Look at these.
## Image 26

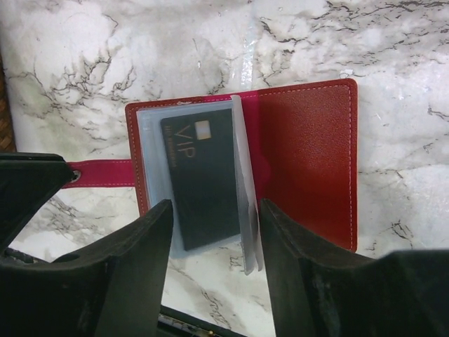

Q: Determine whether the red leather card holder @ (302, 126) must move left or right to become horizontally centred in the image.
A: left
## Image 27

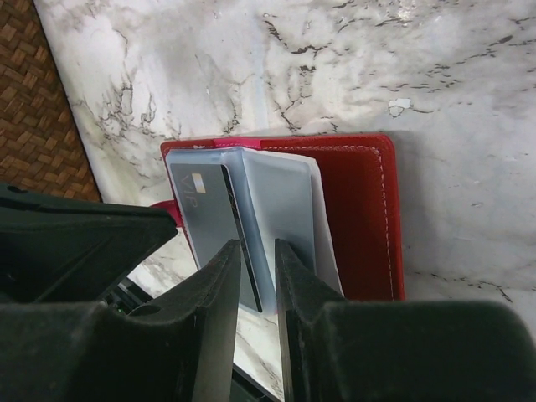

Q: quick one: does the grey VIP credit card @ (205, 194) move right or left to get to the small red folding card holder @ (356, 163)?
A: right
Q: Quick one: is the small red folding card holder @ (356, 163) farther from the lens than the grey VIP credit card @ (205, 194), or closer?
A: closer
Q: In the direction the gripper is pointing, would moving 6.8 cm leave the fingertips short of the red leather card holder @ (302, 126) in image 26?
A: no
